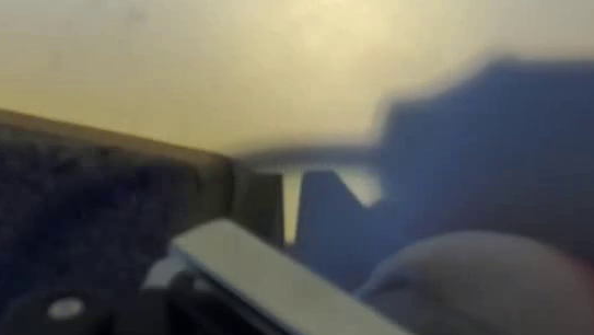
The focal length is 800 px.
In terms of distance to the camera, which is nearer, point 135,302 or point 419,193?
point 135,302

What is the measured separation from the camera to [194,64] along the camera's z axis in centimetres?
18.2

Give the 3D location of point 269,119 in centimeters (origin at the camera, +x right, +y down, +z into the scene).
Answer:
(-0.6, -1.1, 17.9)

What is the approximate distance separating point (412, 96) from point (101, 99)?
0.238 ft

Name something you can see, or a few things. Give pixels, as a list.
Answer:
- turnip [537, 307]

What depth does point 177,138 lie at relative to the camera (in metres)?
0.185

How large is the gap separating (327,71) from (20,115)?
2.84 inches

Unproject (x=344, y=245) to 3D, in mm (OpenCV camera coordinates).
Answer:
(11, 17, 179)

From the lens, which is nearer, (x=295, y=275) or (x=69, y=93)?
(x=295, y=275)

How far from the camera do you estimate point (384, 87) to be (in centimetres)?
17.1

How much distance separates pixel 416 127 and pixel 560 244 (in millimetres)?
39

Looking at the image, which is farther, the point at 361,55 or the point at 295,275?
the point at 361,55

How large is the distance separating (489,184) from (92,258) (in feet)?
0.270

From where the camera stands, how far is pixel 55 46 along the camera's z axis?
0.190 metres

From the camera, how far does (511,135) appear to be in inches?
6.54

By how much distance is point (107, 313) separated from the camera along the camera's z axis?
10.6 centimetres

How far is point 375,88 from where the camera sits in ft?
0.564

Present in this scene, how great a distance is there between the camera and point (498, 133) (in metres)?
0.167
